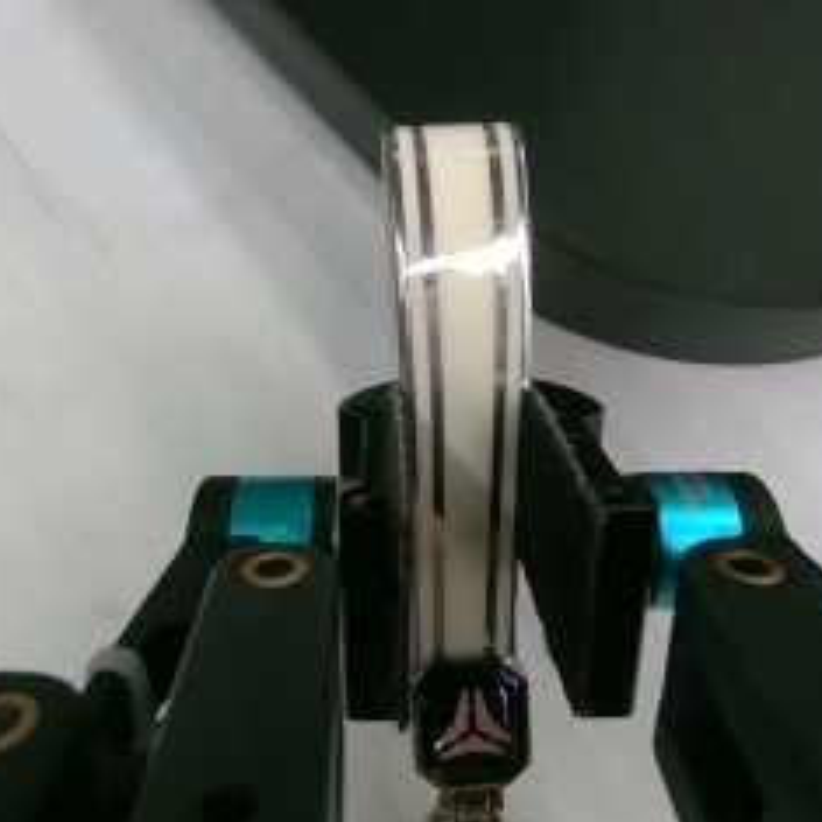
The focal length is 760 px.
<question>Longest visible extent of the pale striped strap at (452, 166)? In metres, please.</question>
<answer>Estimated 0.066 metres.</answer>
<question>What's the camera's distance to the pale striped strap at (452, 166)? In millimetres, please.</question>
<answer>It's 90 millimetres away.</answer>
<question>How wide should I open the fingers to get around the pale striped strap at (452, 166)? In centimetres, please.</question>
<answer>Best guess: 1.5 centimetres.</answer>
